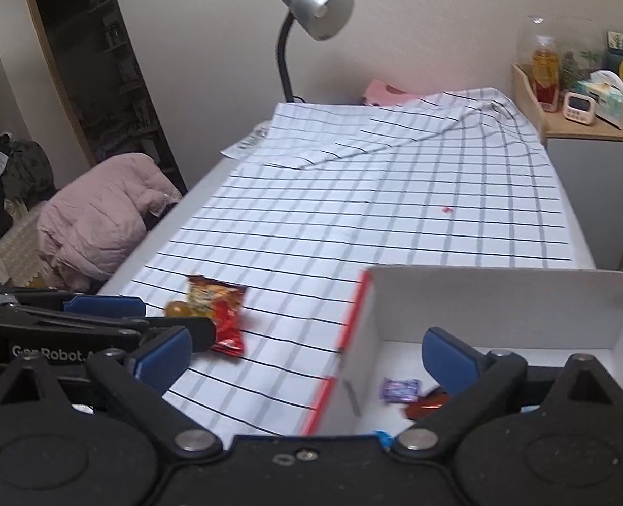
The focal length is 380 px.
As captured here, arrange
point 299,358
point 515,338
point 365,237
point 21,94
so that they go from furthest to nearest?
1. point 21,94
2. point 365,237
3. point 299,358
4. point 515,338

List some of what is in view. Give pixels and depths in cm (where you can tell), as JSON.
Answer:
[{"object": "box", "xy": [494, 299], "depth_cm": 32.7}, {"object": "purple wrapper", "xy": [400, 389], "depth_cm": 35.6}, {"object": "pink jacket", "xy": [98, 217], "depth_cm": 106.1}, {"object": "red wrapper", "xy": [428, 405]}]

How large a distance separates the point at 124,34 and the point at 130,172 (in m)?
2.165

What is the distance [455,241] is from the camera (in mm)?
512

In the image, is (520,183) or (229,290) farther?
(520,183)

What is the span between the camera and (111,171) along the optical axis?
115.2cm

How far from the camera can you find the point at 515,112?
2.414ft

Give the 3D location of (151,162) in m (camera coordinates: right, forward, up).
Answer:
(-0.562, 1.222, 0.316)

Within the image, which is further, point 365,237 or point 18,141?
point 18,141

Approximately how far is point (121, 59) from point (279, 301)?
11.188 feet

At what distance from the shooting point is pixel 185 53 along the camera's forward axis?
113.1 cm

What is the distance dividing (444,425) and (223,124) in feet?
4.463

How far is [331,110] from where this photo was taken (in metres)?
0.963

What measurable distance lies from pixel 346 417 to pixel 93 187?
3.863 ft

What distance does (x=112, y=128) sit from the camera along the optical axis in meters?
3.233

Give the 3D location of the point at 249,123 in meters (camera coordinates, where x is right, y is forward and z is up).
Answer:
(-0.215, 1.251, 0.449)

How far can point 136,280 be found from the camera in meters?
0.619

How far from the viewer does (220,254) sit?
0.622 m
